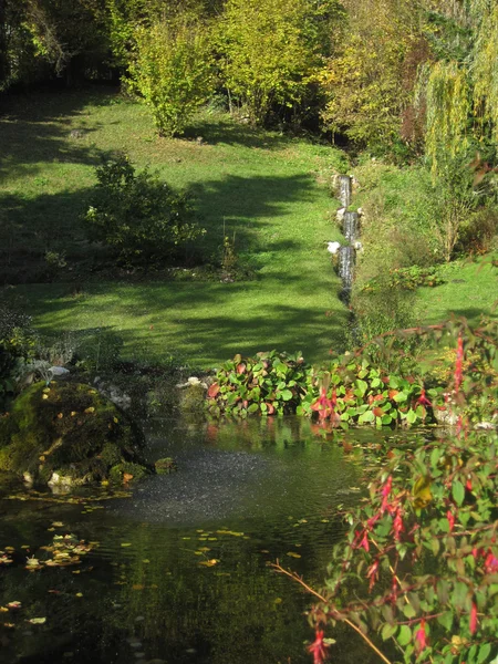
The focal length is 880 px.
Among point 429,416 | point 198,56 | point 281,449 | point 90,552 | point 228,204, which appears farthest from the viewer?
point 198,56

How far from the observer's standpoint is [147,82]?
3509 cm

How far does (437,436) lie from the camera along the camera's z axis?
11.3m

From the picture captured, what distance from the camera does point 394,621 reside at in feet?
9.34

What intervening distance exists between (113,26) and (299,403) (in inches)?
1252

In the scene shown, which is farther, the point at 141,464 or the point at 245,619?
the point at 141,464

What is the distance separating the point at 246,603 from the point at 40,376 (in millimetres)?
6153

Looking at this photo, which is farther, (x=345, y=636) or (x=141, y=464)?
(x=141, y=464)

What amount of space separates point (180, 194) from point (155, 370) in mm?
11156

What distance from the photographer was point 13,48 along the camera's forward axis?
38.2 meters

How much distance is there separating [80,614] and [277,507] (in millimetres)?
2870

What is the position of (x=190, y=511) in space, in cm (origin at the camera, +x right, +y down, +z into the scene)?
(-53, 164, 802)

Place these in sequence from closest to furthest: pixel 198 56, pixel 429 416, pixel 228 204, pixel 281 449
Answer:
pixel 281 449 < pixel 429 416 < pixel 228 204 < pixel 198 56

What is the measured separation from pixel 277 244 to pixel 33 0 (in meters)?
18.9

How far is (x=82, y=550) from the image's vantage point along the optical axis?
689 cm

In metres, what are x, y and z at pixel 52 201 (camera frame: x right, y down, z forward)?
(-6.48, -4.29, 28.98)

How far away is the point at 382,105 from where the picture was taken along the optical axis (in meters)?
35.4

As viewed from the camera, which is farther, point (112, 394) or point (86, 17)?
point (86, 17)

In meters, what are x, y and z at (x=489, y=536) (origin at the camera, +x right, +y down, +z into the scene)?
(0.78, 0.66, 2.83)

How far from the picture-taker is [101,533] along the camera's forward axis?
24.1ft

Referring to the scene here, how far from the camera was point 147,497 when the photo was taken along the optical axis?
332 inches

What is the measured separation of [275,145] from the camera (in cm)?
3844

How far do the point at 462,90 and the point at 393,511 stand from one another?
17.8 meters
